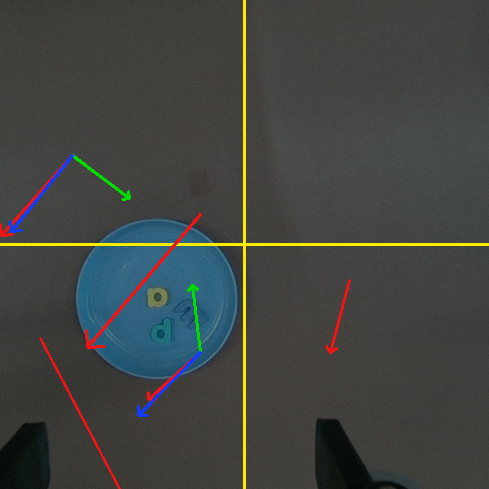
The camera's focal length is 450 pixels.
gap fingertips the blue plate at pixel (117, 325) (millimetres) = 424
